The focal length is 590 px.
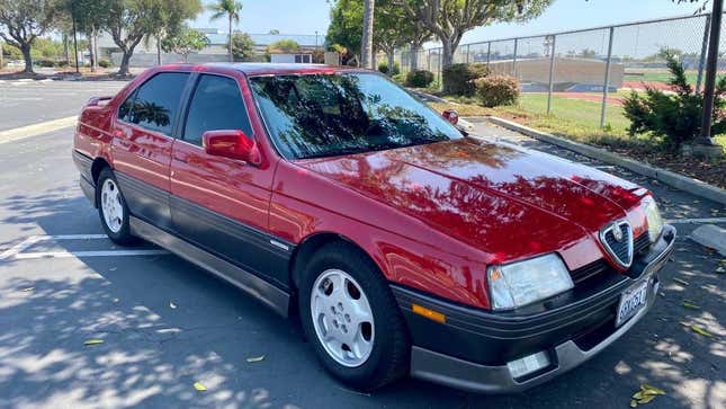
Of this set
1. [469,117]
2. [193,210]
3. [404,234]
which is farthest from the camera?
[469,117]

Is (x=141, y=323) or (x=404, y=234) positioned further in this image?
(x=141, y=323)

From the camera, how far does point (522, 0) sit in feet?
79.0

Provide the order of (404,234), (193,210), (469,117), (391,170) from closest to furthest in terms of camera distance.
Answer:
(404,234) → (391,170) → (193,210) → (469,117)

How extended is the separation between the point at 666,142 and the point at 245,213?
775 centimetres

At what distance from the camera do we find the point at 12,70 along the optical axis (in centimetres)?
5144

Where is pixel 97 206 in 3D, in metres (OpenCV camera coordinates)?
(-2.51, 0.02, 5.58)

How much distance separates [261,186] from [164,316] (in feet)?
4.09

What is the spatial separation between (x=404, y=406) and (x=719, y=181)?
617cm

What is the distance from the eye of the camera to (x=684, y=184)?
7.34 meters

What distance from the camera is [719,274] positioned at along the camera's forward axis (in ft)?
15.4

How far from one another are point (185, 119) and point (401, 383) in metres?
2.46

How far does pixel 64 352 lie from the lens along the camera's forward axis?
3.50 m

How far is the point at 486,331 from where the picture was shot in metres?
2.49

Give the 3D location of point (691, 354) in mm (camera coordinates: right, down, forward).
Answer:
(1957, 891, 3516)

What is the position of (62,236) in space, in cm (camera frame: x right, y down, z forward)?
(-290, 30, 569)

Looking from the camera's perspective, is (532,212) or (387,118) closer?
(532,212)

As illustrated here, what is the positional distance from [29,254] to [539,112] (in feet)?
47.6

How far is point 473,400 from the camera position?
3.04 m

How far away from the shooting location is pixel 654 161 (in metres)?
8.66

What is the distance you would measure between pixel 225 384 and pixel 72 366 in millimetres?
918

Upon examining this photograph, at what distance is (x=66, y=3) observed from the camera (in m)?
44.2

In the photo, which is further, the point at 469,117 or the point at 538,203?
the point at 469,117
